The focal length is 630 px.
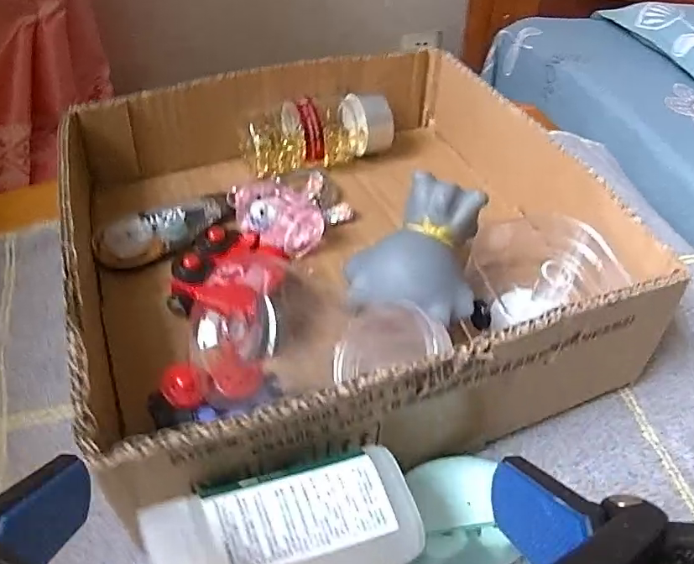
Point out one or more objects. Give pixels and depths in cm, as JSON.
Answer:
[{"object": "grey figurine", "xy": [412, 263], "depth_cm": 27.0}, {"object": "red toy car", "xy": [227, 271], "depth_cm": 27.1}, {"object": "cardboard box", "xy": [550, 355], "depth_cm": 23.2}, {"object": "teal oval case", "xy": [454, 506], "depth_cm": 22.4}, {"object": "yellow capsule bottle", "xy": [320, 137], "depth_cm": 36.8}, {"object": "white bottle", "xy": [282, 540], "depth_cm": 17.0}]

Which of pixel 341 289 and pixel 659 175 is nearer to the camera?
pixel 341 289

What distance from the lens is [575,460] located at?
0.874 ft

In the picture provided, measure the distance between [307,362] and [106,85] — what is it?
0.734 m

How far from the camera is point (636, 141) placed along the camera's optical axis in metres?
0.756

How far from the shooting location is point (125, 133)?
35.7 centimetres

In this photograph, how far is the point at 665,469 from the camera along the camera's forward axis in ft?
0.860

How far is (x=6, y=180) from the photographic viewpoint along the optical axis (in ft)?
2.197

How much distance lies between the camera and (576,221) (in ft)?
0.979

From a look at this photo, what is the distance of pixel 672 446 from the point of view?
272mm

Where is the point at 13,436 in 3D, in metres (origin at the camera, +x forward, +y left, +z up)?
(0.254, 0.154, -0.071)

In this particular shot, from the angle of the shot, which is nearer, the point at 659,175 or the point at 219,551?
the point at 219,551

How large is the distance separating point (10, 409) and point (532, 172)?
303 mm

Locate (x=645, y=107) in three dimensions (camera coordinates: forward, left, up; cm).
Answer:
(79.4, -42.6, 24.9)

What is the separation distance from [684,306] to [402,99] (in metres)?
0.233

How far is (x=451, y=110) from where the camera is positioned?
0.413m

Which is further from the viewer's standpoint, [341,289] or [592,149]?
[592,149]

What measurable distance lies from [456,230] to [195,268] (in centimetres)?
11.7
